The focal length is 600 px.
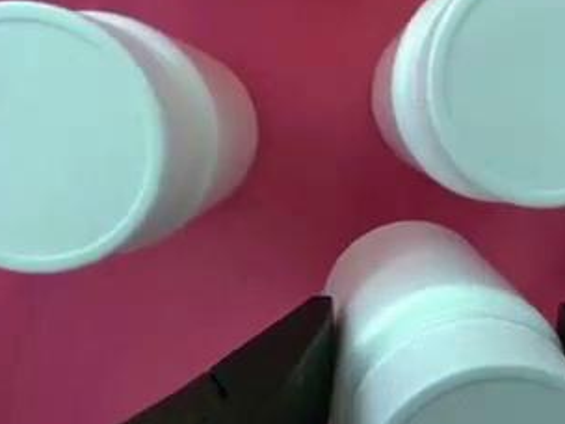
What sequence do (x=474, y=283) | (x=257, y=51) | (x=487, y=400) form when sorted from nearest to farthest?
(x=487, y=400) < (x=474, y=283) < (x=257, y=51)

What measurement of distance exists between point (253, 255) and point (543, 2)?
0.101 metres

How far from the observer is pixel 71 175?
3.36 inches

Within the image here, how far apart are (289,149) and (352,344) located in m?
0.074

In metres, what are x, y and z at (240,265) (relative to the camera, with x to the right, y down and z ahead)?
(-0.010, 0.014, 0.161)

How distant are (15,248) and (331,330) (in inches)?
1.85

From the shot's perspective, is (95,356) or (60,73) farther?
(95,356)

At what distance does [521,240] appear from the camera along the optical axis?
0.153m

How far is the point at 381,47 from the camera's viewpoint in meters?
0.149

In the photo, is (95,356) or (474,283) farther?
(95,356)

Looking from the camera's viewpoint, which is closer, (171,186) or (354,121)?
(171,186)

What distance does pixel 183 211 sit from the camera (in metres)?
0.102

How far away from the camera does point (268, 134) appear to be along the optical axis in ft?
0.509

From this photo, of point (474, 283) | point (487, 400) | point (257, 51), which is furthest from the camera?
point (257, 51)

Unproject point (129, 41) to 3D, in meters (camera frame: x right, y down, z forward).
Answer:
(-0.020, -0.023, 0.089)

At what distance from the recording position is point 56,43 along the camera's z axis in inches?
3.30

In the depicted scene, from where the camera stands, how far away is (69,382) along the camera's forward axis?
168 mm

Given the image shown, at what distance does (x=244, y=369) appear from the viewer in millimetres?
78

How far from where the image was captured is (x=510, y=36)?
0.079 meters

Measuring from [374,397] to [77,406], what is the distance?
0.382 ft

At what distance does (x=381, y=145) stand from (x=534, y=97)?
0.245 feet

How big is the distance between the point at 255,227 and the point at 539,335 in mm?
92

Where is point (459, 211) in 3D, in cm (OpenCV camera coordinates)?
(4.7, 0.0, 15.3)
